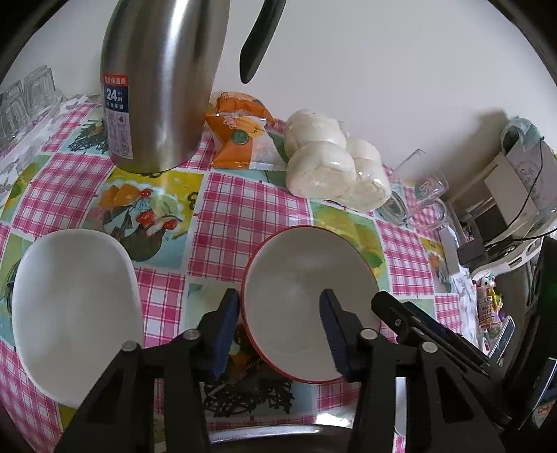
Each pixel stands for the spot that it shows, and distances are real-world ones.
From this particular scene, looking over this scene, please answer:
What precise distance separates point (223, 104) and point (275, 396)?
33.8 cm

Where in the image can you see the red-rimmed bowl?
(310, 306)

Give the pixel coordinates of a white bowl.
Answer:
(73, 313)

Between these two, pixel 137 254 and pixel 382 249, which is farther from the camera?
pixel 382 249

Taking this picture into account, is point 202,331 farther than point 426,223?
No

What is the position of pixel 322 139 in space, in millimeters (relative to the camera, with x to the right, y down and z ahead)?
(52, -114, 222)

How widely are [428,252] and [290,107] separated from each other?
371mm

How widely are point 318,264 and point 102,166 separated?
263mm

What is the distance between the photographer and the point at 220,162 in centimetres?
21.3

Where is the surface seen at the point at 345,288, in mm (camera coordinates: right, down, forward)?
(58, 41, 173)

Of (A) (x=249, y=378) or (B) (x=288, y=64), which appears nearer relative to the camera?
(A) (x=249, y=378)

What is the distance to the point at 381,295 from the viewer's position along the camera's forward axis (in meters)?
0.146

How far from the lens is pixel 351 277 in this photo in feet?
0.563

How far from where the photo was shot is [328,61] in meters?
0.256

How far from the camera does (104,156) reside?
0.185 m

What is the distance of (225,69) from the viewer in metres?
0.262

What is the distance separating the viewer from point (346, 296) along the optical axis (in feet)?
0.560

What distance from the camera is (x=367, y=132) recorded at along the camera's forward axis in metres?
0.378

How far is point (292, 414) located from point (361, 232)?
0.232m
